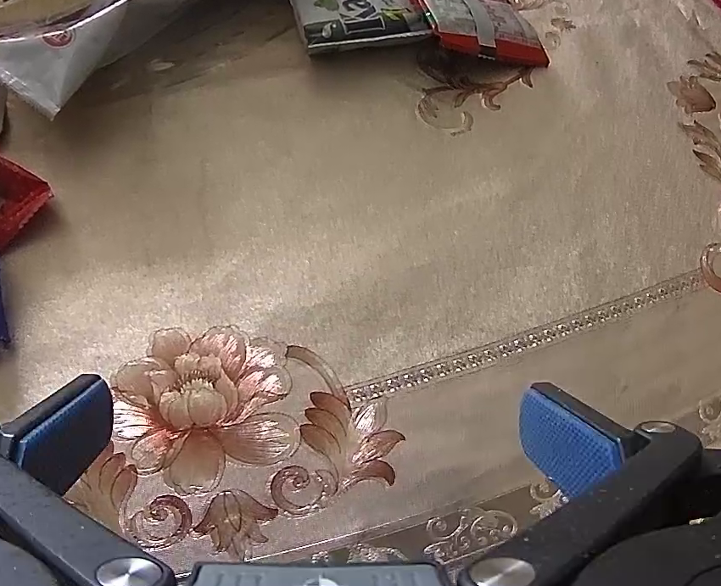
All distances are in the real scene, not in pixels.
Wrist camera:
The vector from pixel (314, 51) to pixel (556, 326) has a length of 14.9 cm.
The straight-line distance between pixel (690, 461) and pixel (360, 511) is 11.0 cm.
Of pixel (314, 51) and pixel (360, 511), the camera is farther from pixel (314, 51).
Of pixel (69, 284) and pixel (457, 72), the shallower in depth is pixel (69, 284).
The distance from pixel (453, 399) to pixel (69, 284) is 13.5 cm.
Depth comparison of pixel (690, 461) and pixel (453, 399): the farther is pixel (453, 399).
